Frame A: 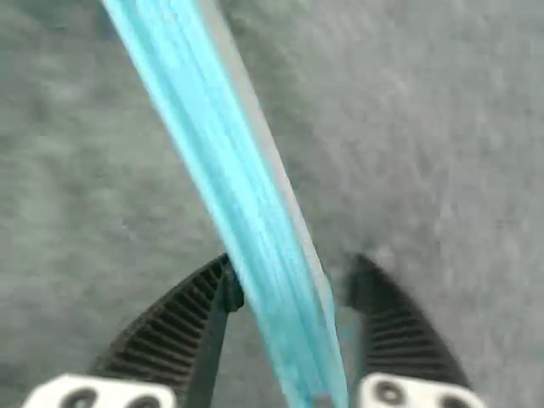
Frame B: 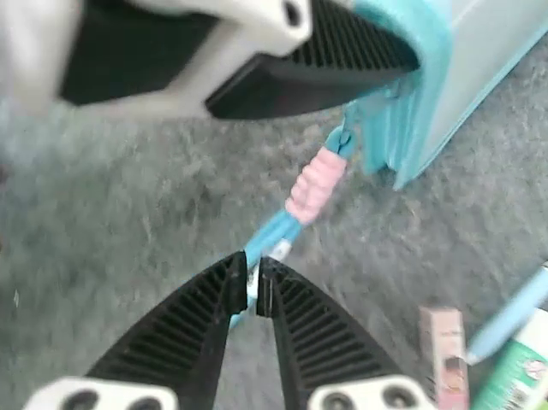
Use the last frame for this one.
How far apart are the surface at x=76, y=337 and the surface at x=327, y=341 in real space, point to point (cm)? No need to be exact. 15 cm
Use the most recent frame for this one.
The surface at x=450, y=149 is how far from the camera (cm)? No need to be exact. 23 cm
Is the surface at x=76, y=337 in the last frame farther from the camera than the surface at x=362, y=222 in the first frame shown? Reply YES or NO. NO
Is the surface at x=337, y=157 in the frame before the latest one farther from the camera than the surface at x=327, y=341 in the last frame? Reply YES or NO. YES
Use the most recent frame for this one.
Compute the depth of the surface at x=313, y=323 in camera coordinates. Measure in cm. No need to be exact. 10 cm
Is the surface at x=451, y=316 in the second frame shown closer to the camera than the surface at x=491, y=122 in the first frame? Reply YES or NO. YES
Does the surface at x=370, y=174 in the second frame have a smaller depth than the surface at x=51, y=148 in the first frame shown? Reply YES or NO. NO
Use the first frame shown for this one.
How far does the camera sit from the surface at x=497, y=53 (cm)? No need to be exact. 27 cm
